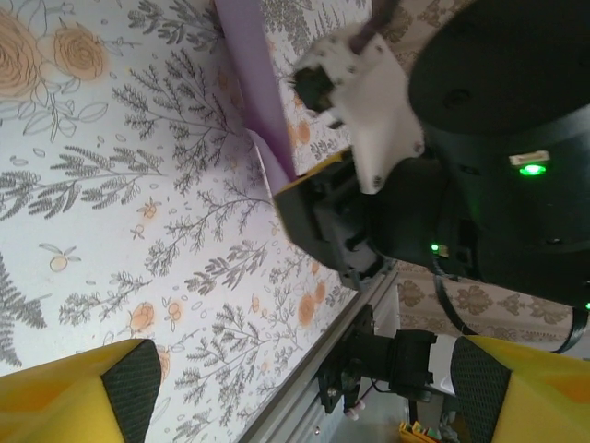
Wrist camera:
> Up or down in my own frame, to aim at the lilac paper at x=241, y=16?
up
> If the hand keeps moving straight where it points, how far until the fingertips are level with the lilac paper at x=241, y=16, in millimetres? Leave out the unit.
256
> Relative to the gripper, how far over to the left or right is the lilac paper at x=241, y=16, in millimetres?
48 left
